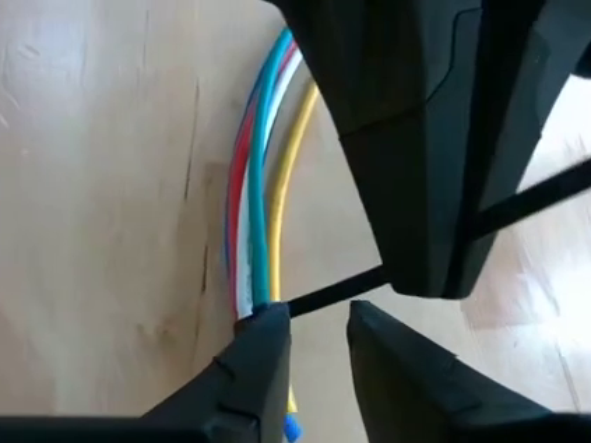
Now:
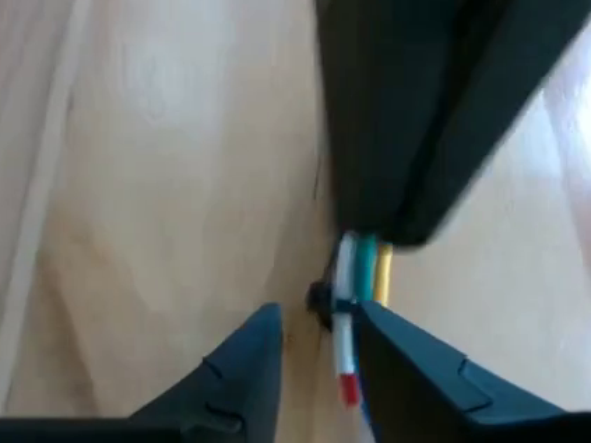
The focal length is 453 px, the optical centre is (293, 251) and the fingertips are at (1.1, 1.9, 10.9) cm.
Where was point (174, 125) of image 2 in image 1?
[34, 125]
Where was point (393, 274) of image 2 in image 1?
[281, 268]
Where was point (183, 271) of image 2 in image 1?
[52, 280]
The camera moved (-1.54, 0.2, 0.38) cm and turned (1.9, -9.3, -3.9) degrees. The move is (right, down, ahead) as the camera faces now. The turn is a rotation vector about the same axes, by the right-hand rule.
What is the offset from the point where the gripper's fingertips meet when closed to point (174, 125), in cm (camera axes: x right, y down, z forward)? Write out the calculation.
Match in image 1: (34, 125)
Lens distortion: small
Corrected for the turn = (34, 125) rotated by (-1.9, 9.3, 3.9) degrees = (133, 136)
Parallax in x = 133 - 174 = -41 px
Pixels from centre = 133 - 293 = -160 px
Depth = (focal length × move right - pixels from centre × move ahead) / parallax = (453 × (-1.54) - (-160) × 0.38) / (-41) = (-697.62 - (-60.8)) / (-41) = -636.82 / (-41) = 15.5 cm
Right of the camera = (x - centre x) × depth / focal length = (174 - 293) × 15.5 / 453 = -4.1 cm
Down from the camera = (y - centre y) × depth / focal length = (125 - 251) × 15.5 / 453 = -4.3 cm
Offset = (right, down, depth) - fingertips = (-4.1, -4.3, 15.5) - (1.1, 1.9, 10.9) = (-5.2, -6.2, 4.6) cm
Would closing now pinch that exact spot? no
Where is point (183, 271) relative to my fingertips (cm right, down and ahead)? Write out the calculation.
Match in image 1: (52, 280)
Lens distortion: small
Corrected for the turn = (52, 280) rotated by (-1.9, 9.3, 3.9) degrees = (137, 280)
Parallax in x = 137 - 183 = -46 px
Pixels from centre = 137 - 293 = -156 px
Depth = (focal length × move right - pixels from centre × move ahead) / parallax = (453 × (-1.54) - (-156) × 0.38) / (-46) = (-697.62 - (-59.28)) / (-46) = -638.34 / (-46) = 13.9 cm
Right of the camera = (x - centre x) × depth / focal length = (183 - 293) × 13.9 / 453 = -3.4 cm
Down from the camera = (y - centre y) × depth / focal length = (271 - 251) × 13.9 / 453 = 0.6 cm
Offset = (right, down, depth) - fingertips = (-3.4, 0.6, 13.9) - (1.1, 1.9, 10.9) = (-4.5, -1.3, 3.0) cm
Would closing now pinch that exact spot? no
